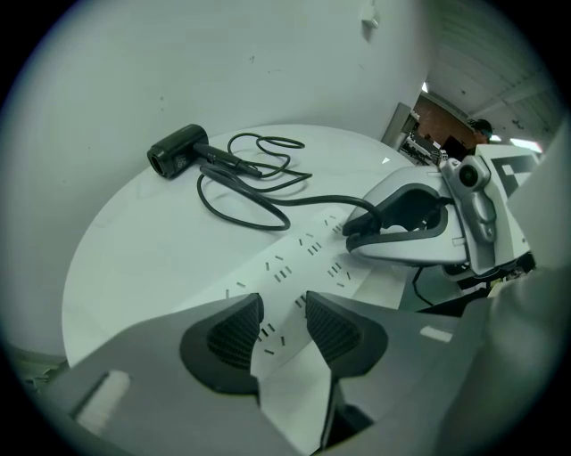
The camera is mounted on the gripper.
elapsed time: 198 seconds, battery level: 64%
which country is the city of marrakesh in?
morocco
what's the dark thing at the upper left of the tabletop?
it looks like a black hair dryer with a cord.
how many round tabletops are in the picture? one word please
one
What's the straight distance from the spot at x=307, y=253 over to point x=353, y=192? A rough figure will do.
That's roughly 173mm.
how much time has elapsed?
198 seconds have elapsed.
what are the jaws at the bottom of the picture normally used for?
gripping and picking things up
